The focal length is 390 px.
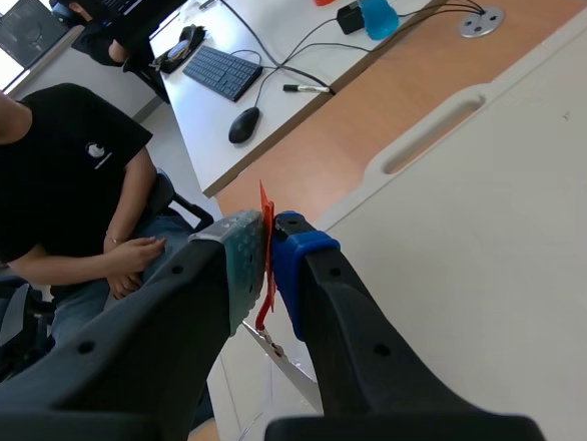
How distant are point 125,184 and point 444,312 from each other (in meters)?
1.027

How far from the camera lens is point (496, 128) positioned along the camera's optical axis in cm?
29.5

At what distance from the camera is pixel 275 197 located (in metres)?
0.732

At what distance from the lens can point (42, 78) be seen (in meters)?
2.763

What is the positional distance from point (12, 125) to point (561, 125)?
1096mm

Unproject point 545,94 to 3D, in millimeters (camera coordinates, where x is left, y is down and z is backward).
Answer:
(-191, -95, -286)

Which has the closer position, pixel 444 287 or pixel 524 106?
pixel 444 287

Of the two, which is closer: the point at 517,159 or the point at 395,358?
the point at 395,358

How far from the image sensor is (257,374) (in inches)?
11.76

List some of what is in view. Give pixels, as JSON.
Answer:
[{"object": "orange handle", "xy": [265, 214]}]

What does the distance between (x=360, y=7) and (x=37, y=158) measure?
2.799 ft

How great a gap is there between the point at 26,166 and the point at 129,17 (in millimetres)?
481

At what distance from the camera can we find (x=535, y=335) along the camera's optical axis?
0.217 metres

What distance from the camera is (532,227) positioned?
0.809ft

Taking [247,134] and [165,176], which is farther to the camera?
[165,176]

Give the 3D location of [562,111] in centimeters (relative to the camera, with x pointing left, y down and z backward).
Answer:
(-19.4, -7.9, -27.3)

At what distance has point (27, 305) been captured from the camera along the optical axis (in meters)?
1.207

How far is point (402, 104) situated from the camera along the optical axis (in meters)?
0.679
